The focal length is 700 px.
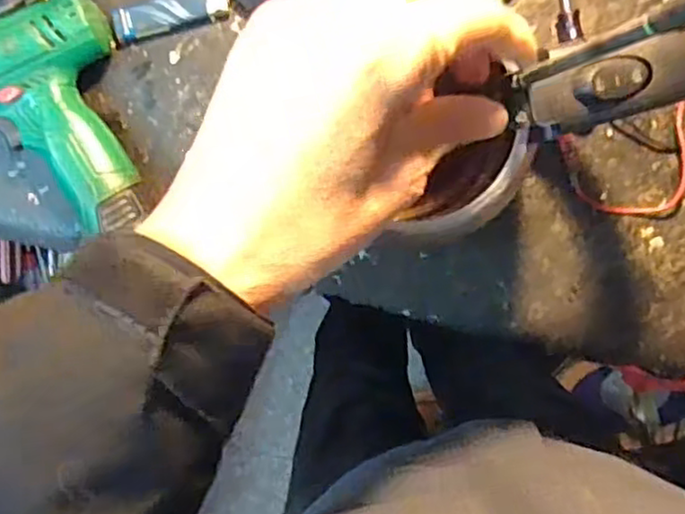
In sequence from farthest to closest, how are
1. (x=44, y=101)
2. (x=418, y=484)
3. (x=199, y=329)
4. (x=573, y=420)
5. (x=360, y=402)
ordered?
(x=573, y=420) > (x=360, y=402) > (x=44, y=101) > (x=418, y=484) > (x=199, y=329)

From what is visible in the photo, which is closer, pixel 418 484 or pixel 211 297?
pixel 211 297

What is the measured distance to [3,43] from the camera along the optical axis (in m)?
0.439

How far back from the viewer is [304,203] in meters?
0.207

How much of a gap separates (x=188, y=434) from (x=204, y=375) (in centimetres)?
1.9

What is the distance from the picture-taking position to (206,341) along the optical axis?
198mm

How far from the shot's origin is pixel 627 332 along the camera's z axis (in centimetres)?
51.4

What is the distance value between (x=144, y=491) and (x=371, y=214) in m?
0.107

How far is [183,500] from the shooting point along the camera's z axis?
222 millimetres

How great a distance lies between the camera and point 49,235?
509mm

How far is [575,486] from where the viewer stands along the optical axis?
1.195 feet

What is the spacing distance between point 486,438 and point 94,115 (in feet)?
1.141

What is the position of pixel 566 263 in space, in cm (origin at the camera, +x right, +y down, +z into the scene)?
(15.8, 0.4, 50.3)

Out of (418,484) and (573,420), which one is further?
(573,420)

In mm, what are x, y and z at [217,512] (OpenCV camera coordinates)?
(-231, 468, 1293)

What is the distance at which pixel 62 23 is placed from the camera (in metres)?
0.440

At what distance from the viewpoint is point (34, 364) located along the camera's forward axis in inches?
7.66

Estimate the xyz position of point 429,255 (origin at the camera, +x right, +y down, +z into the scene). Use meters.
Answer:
(0.062, -0.001, 0.503)

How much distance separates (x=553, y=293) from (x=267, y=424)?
96.6 cm

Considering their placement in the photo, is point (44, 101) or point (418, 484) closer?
point (418, 484)

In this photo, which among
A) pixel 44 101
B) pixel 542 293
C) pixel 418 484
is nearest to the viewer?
pixel 418 484

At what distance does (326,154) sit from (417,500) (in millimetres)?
233
